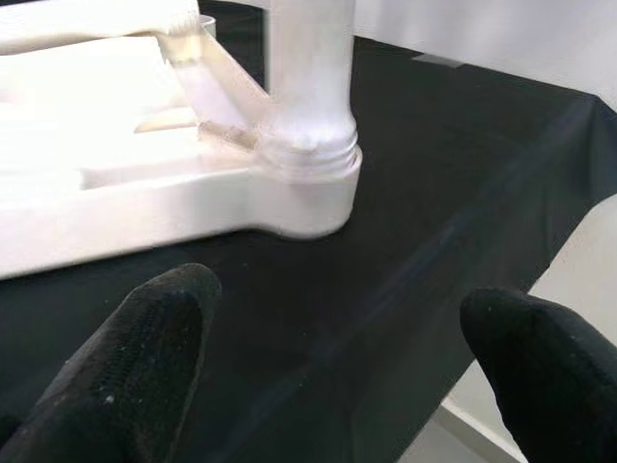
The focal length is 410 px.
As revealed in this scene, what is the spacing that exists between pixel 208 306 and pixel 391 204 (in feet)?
0.682

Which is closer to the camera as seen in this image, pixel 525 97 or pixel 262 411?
pixel 262 411

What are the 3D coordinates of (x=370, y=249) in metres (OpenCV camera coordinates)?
(0.038, 0.011, 0.246)

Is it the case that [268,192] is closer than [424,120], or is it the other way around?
[268,192]

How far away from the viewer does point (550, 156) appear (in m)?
0.357

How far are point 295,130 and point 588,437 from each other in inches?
7.12

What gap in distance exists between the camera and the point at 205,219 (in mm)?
237

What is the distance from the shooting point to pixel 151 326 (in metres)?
0.069

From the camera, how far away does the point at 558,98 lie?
42.2 centimetres

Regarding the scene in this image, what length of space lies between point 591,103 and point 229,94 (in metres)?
0.374

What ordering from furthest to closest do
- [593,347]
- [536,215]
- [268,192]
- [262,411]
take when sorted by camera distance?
1. [536,215]
2. [268,192]
3. [262,411]
4. [593,347]

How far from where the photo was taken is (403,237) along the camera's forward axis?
255 millimetres

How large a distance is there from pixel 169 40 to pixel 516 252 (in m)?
0.368

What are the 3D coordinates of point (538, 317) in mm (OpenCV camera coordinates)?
(44, 16, 76)

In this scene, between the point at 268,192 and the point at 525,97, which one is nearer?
the point at 268,192

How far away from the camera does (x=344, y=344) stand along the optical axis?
203mm

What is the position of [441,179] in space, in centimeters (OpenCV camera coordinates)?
(10.1, -4.0, 30.7)

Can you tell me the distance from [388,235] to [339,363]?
0.291 feet

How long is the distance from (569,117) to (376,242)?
0.287 m

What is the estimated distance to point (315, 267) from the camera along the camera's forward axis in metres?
0.233

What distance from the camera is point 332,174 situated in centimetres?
22.7

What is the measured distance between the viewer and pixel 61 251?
21.5 cm

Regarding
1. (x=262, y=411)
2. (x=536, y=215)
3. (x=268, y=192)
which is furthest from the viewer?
(x=536, y=215)
